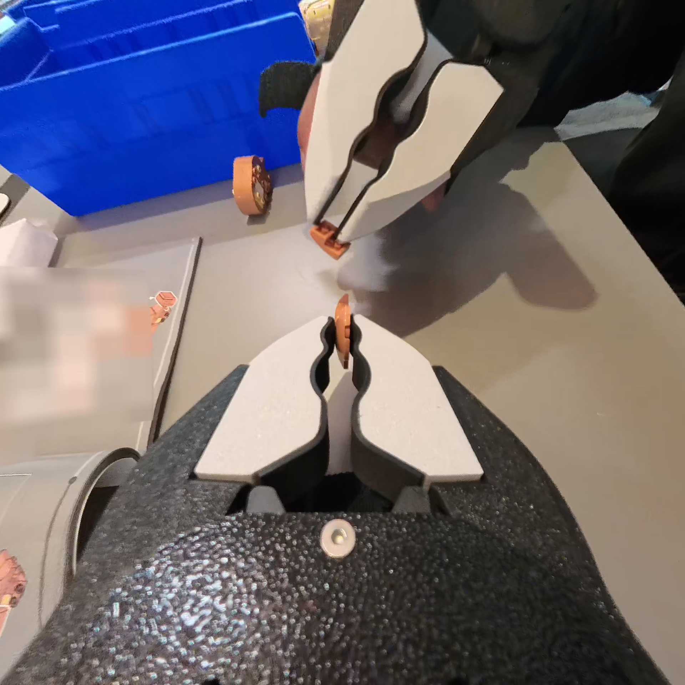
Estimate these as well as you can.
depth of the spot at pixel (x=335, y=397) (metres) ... 0.170
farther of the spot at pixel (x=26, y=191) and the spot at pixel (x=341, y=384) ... spot at pixel (x=26, y=191)
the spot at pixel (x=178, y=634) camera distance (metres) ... 0.039
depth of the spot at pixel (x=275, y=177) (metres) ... 0.286
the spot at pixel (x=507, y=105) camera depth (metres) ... 0.123
